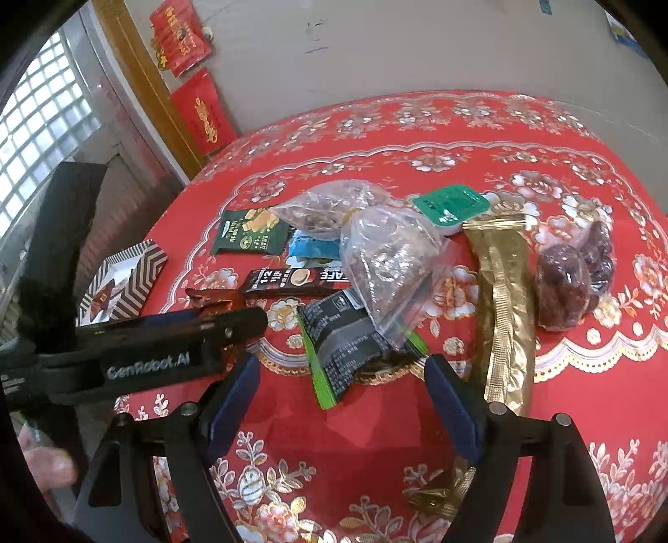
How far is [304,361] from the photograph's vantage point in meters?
0.156

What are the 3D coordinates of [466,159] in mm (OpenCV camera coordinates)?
(138, -140, 232)

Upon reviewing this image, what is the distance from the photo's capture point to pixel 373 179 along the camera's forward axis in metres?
0.250

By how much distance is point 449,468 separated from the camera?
3.78 inches

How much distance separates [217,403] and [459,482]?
0.096 meters

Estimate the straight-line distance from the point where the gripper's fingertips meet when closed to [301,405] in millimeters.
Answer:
42

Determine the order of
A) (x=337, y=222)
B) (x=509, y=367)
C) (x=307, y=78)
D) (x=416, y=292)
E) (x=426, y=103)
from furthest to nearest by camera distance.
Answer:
(x=307, y=78) > (x=426, y=103) > (x=337, y=222) > (x=416, y=292) > (x=509, y=367)

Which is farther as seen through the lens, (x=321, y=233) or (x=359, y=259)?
(x=321, y=233)

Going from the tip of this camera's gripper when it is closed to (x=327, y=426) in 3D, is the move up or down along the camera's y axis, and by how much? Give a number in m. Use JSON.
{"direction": "down", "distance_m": 0.041}

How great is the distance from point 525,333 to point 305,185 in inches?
10.47

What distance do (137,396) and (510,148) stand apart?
493mm

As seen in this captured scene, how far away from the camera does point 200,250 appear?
0.902 feet

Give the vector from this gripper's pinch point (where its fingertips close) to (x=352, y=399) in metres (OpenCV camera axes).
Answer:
(0.005, 0.026, 0.005)

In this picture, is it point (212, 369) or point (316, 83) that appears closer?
point (212, 369)

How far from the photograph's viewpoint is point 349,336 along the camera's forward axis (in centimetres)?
11.9

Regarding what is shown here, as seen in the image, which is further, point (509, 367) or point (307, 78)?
point (307, 78)

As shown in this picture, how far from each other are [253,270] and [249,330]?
84 mm

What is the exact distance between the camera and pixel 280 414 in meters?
0.139

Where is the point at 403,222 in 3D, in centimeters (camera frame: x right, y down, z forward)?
(3.4, -3.5, 13.4)

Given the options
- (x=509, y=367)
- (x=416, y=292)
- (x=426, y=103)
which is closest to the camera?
(x=509, y=367)

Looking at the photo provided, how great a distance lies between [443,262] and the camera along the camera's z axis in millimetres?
144

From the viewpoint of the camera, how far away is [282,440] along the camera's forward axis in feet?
0.423

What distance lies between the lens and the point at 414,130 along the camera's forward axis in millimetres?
304

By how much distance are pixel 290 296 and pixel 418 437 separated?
0.428 feet

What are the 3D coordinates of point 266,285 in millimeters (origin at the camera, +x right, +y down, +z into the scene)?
(-56, -1, 189)

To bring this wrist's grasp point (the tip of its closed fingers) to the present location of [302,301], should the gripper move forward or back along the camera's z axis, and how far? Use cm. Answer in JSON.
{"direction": "forward", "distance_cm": 5.5}

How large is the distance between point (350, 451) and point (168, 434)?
0.308 ft
